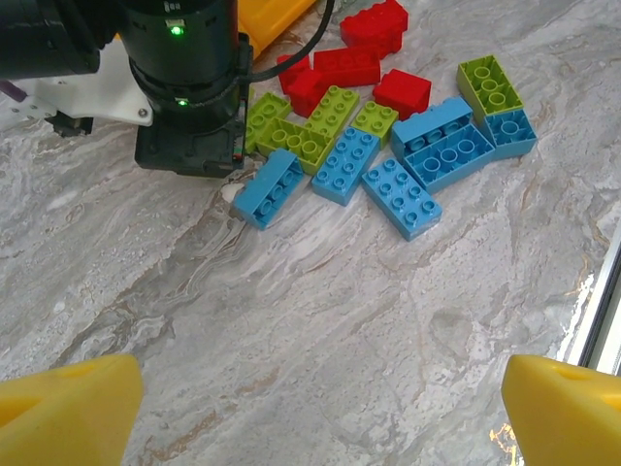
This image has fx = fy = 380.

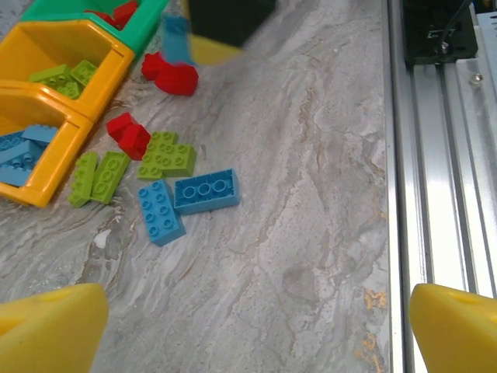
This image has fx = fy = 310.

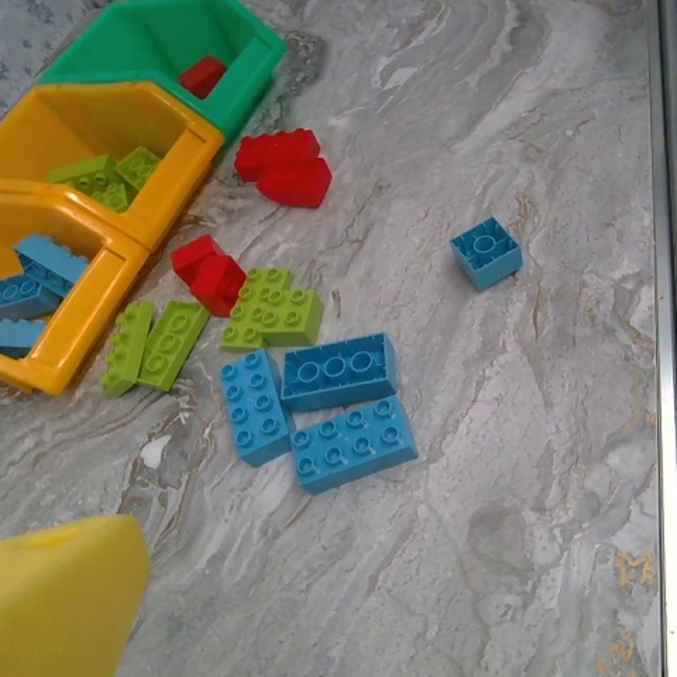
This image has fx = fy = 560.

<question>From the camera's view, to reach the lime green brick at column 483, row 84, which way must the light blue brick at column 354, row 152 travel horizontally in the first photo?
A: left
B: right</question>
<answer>B</answer>
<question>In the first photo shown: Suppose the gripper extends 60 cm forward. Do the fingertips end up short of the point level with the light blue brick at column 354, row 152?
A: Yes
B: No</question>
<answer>B</answer>
